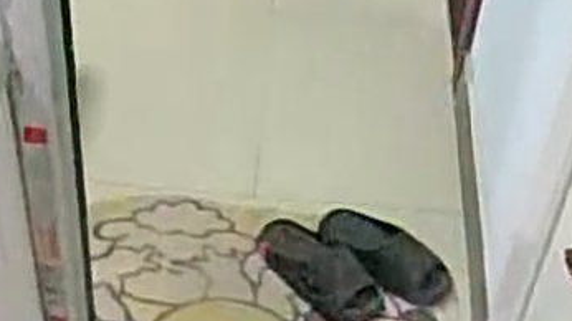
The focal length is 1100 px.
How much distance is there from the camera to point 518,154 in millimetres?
1417

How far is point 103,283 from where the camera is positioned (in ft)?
5.902

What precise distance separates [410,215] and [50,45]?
2.763 ft

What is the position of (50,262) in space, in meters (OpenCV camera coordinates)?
(-0.286, 0.124, 1.334)

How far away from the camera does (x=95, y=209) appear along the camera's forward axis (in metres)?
1.865

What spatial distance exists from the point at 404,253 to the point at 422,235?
0.146 ft

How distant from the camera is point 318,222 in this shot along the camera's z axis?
1.864m

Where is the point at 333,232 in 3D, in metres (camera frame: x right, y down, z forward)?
(0.080, 0.122, 1.849)

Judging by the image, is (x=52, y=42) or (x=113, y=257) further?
(x=113, y=257)

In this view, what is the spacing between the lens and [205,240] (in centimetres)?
185.1

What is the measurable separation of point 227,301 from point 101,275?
212 millimetres

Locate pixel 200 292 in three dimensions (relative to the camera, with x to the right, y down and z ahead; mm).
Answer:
(-141, 218, 1811)

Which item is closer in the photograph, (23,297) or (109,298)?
(23,297)

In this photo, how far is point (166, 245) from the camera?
1847 mm

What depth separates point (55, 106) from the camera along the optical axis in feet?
4.042

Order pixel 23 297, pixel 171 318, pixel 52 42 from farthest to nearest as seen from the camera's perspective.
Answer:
pixel 171 318, pixel 23 297, pixel 52 42

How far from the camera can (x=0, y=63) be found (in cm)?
116.2

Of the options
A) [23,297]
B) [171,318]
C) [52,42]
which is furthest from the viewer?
[171,318]

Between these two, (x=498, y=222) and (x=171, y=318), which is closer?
(x=498, y=222)

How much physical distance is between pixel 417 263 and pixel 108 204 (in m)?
0.530

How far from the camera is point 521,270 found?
142.8 centimetres

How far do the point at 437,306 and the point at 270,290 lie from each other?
0.902 feet

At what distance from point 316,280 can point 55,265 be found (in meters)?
0.575
